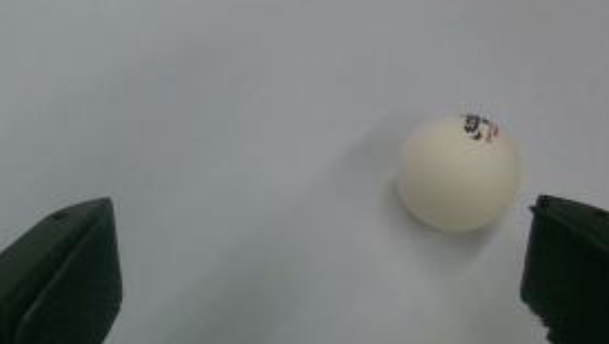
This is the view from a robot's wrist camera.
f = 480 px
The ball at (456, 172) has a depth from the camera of 5.9 inches.
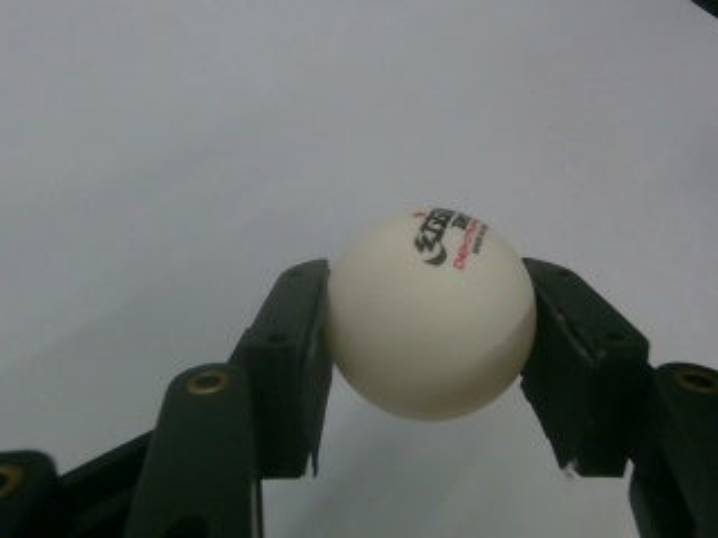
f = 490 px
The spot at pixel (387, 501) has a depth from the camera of 6.0 inches.
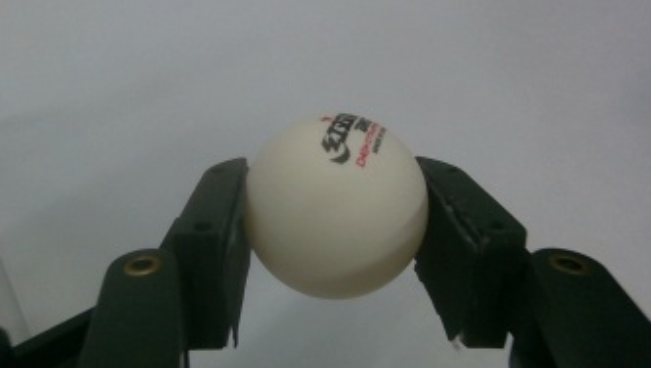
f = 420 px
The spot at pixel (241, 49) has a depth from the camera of 9.9 inches.
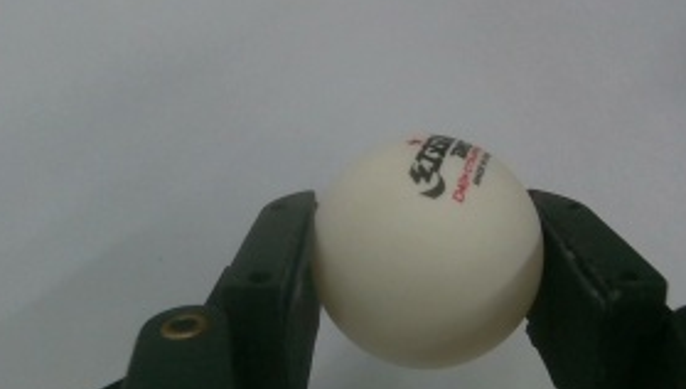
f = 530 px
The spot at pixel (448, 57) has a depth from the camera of 8.7 inches.
